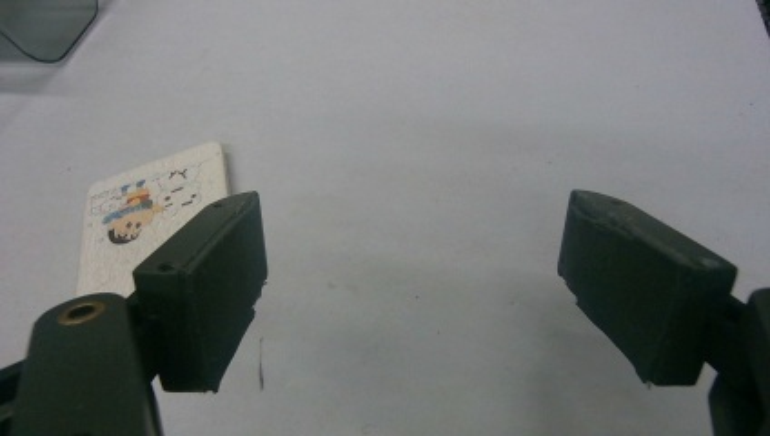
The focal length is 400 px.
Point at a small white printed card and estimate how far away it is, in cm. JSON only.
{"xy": [142, 204], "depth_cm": 14.9}
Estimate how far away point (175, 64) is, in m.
0.198
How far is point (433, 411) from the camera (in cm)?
10.8
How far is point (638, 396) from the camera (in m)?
0.103
